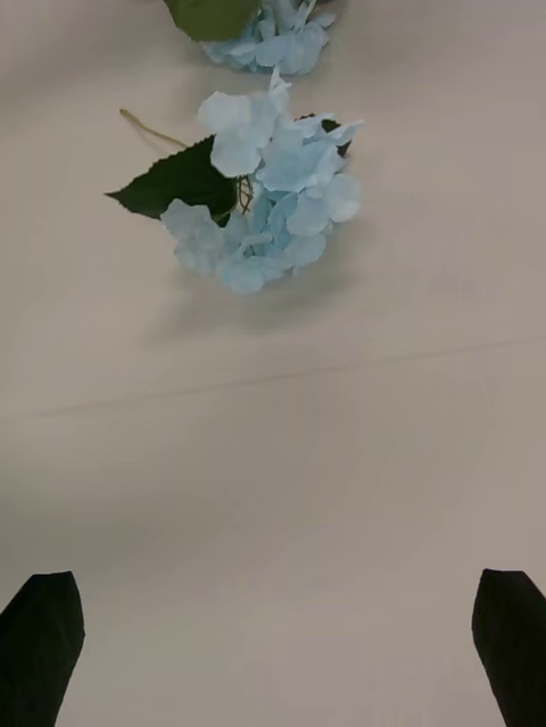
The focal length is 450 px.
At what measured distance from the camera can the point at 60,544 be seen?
14.84 inches

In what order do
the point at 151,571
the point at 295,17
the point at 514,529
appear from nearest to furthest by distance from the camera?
the point at 514,529 → the point at 151,571 → the point at 295,17

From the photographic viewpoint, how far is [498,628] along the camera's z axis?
87mm

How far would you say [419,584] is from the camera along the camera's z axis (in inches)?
11.90

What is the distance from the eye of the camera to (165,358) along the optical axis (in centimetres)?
39.5

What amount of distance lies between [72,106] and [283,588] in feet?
1.803

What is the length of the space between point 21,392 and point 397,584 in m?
0.369

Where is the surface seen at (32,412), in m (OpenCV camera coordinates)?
(-0.220, 0.045, 0.417)

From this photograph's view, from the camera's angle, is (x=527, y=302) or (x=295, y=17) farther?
(x=295, y=17)

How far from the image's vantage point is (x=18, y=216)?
485mm

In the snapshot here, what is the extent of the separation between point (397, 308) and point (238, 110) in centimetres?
18.4

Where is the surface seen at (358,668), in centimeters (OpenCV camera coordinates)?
(6.2, 20.5, 29.9)

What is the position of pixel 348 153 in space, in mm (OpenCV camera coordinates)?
(73, -190, 400)

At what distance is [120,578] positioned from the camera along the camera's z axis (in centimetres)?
35.6

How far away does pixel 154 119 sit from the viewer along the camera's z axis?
470 millimetres

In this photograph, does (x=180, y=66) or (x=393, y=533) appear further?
(x=180, y=66)

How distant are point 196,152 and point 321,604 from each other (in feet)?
1.056

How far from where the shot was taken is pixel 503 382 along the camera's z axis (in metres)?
0.320

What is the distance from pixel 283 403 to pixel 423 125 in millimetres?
273

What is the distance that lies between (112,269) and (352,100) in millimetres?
278

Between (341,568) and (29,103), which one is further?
(29,103)

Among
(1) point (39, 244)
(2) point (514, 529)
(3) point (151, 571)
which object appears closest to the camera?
(2) point (514, 529)

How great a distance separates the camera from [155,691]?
32.8cm
